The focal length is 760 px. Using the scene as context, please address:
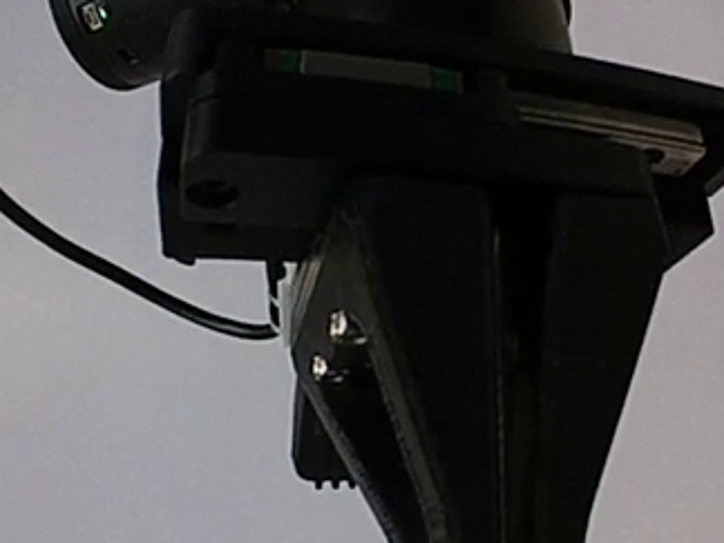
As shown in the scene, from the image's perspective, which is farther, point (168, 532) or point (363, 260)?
point (168, 532)

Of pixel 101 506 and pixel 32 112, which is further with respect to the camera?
pixel 32 112

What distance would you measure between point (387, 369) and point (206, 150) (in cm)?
3.7

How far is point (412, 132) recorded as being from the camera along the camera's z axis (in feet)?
0.334

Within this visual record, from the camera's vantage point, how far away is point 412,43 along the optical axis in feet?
0.359

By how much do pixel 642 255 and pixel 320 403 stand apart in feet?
0.213

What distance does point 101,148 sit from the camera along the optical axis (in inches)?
31.77

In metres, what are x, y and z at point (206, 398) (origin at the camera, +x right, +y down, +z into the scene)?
(-0.161, 0.128, 0.759)

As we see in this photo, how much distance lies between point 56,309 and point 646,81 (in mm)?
800

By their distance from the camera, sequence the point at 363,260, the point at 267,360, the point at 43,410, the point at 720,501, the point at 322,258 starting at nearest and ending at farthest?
the point at 363,260
the point at 322,258
the point at 720,501
the point at 267,360
the point at 43,410

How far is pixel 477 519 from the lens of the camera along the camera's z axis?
0.314 feet

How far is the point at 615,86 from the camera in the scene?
114 millimetres

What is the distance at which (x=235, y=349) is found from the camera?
29.72 inches

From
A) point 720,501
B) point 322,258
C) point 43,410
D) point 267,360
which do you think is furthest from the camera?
point 43,410

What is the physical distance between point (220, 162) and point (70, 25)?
0.117 metres

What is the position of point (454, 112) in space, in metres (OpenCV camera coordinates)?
(0.013, -0.022, 0.104)

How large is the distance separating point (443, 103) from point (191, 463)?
0.716 m

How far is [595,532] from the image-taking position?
2.162 ft

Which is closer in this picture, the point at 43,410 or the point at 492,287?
the point at 492,287

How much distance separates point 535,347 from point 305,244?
0.145 feet

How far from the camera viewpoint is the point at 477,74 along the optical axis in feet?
0.357

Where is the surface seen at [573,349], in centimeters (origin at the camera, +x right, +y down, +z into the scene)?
(3.0, 1.1, 10.3)

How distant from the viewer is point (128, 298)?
789 millimetres
